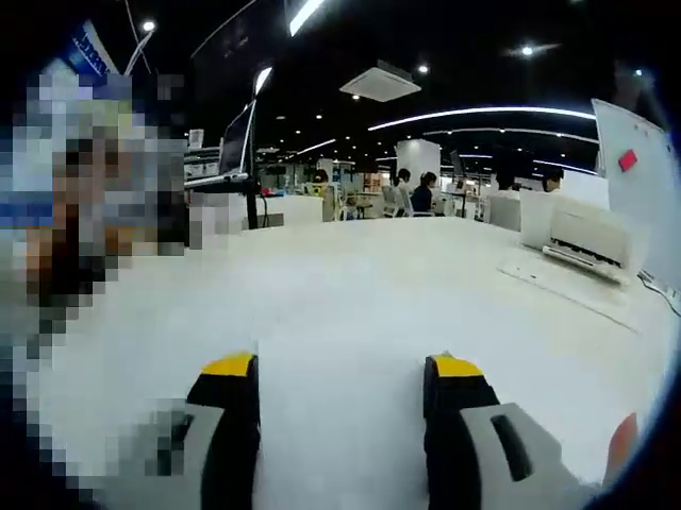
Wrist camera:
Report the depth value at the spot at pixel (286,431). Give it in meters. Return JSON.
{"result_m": 0.074}

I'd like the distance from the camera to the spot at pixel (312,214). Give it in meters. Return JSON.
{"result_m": 2.018}

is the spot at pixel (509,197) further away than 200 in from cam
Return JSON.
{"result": false}

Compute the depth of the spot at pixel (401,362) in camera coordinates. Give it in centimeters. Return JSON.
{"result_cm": 12.2}

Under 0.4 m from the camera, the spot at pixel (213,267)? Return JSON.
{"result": true}

